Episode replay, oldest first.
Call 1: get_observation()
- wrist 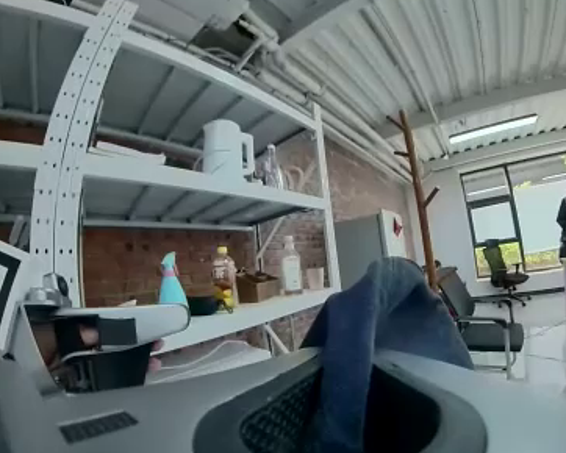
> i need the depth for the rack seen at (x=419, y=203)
76 centimetres
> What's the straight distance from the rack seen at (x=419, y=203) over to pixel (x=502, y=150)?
416 centimetres
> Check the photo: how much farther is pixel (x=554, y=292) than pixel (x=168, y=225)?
98 centimetres
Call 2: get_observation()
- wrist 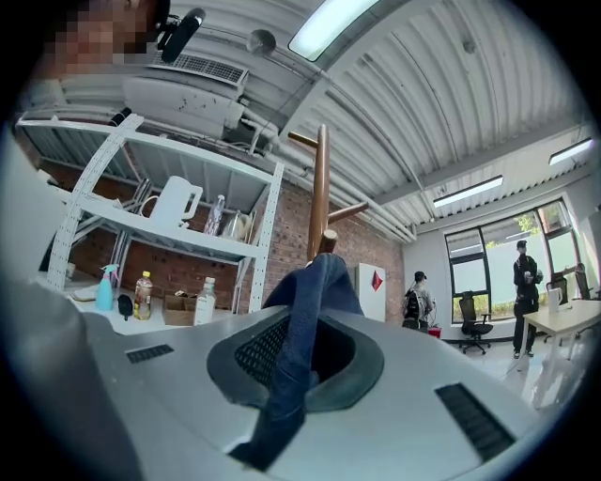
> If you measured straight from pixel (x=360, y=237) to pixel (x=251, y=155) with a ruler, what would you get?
206 centimetres
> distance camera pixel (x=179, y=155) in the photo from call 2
57 centimetres
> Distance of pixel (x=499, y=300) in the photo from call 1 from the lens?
271 centimetres
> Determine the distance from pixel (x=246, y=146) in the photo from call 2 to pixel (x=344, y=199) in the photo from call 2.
145 centimetres
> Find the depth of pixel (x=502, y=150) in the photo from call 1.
292 centimetres
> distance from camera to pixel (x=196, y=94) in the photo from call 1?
93 centimetres
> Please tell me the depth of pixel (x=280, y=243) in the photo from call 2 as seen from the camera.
148 centimetres
